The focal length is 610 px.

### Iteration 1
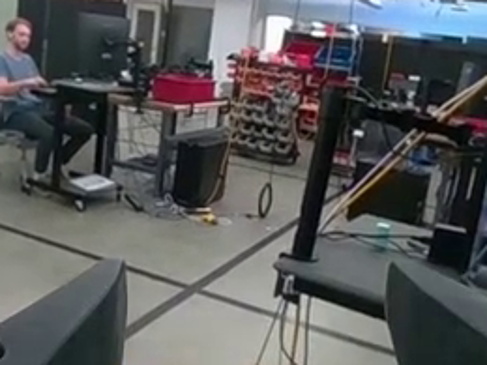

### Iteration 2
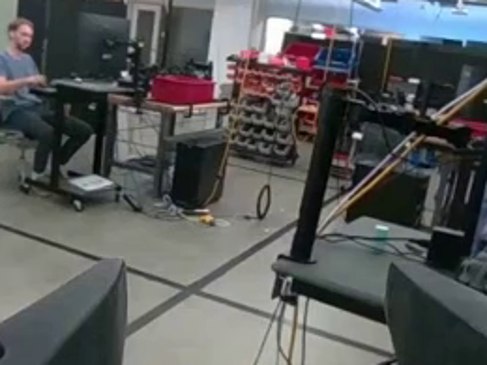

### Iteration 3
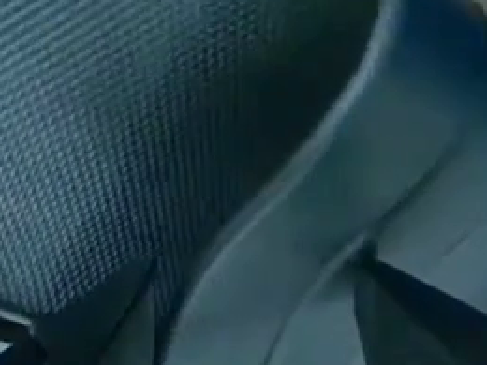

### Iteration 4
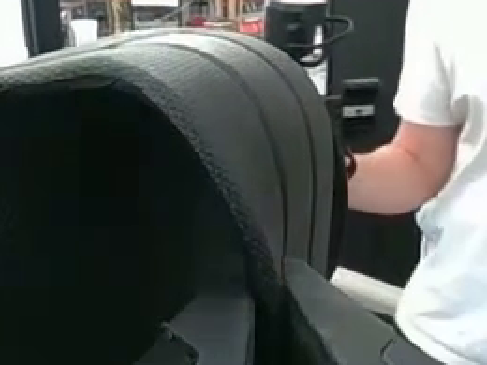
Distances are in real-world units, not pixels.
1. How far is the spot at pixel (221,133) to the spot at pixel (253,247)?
0.02 m
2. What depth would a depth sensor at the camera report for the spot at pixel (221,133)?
0.09 m
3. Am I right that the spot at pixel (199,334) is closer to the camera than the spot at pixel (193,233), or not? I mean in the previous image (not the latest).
yes
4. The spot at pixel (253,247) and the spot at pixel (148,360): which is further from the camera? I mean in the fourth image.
the spot at pixel (253,247)
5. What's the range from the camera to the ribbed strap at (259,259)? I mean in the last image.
0.09 m
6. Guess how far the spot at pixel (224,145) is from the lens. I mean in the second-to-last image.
0.13 m
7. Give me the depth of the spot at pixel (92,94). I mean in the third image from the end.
4.62 m
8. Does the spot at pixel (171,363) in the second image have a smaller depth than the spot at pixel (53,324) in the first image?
no
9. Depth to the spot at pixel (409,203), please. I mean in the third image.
0.11 m
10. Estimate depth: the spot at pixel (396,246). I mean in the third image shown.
0.12 m
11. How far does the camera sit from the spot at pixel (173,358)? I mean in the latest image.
0.07 m
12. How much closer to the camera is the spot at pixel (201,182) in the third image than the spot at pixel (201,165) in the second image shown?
4.80 m
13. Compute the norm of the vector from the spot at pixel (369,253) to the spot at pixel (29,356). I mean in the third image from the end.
1.53 m
